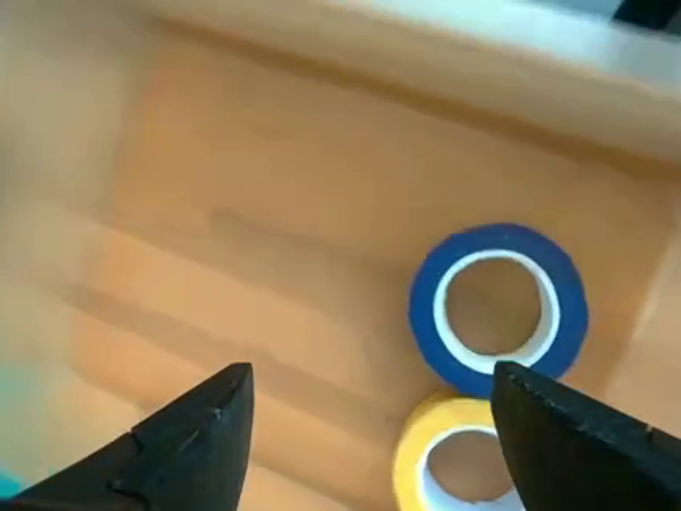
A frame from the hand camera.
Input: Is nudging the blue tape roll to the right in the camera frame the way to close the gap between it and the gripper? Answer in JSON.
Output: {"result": "no"}
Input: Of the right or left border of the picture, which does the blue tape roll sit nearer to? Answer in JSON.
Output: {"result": "right"}
